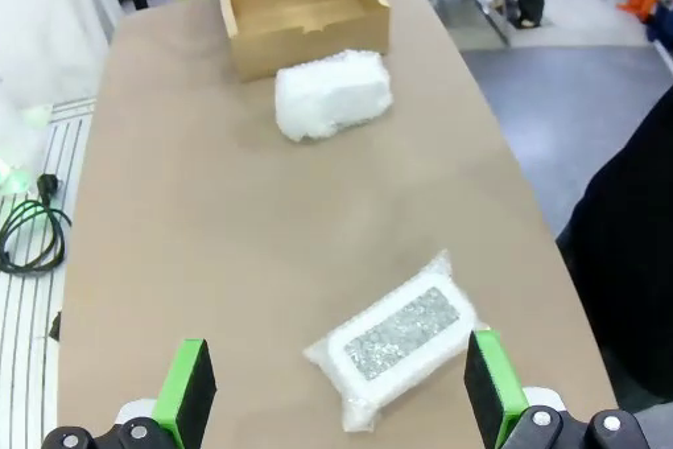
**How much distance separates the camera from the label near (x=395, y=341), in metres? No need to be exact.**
0.42 m.

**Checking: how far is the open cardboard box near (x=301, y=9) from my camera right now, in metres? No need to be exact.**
Somewhere near 0.82 m.

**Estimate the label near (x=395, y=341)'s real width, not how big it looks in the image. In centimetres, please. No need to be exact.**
Around 4 cm across.

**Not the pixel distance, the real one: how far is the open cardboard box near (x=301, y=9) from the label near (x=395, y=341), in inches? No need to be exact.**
~25 in

